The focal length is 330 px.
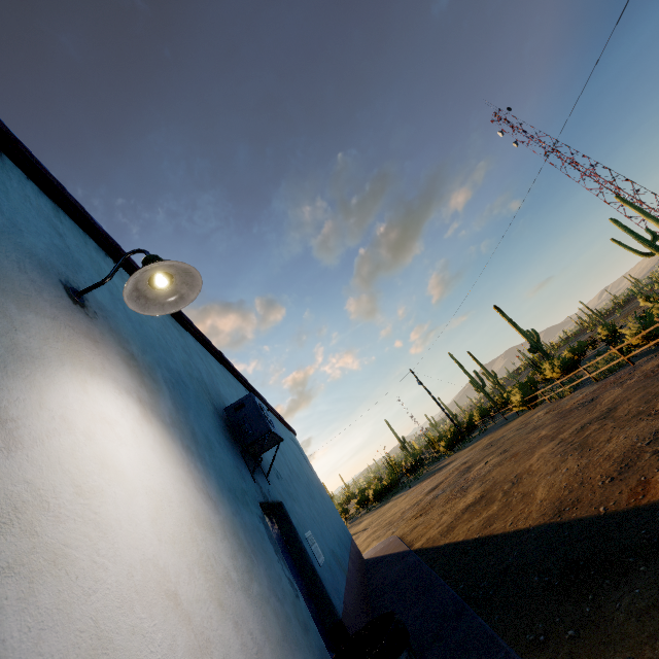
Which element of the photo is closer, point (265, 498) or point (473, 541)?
point (265, 498)

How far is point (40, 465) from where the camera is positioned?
1.14 meters

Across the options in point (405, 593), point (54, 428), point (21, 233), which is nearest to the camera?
point (54, 428)

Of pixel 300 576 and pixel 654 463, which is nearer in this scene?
pixel 300 576

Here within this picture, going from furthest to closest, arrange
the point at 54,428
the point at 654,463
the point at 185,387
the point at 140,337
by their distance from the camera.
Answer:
the point at 654,463
the point at 185,387
the point at 140,337
the point at 54,428

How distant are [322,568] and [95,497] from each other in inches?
158

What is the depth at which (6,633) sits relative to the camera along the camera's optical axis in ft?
2.56

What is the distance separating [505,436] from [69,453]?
20.4m

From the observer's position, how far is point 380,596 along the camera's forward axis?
21.5ft

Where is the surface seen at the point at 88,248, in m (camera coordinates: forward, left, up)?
(2.83, 2.07, 0.69)

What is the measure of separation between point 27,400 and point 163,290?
1.06 metres

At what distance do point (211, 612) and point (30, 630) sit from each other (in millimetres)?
965

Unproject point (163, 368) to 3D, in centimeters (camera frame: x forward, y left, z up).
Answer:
(290, 146, -34)

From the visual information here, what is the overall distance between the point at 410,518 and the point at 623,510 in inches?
405

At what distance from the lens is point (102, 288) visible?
103 inches

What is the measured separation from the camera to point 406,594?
5.73m

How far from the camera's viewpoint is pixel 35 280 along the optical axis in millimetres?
1769

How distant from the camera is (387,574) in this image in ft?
25.2

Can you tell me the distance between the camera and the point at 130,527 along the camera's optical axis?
1378 millimetres

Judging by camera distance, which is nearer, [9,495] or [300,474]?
[9,495]

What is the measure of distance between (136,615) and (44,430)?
0.74 meters

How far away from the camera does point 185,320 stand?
4.73 metres

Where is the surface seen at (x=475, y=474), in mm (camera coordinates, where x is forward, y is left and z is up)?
(11977, -5296, -5258)
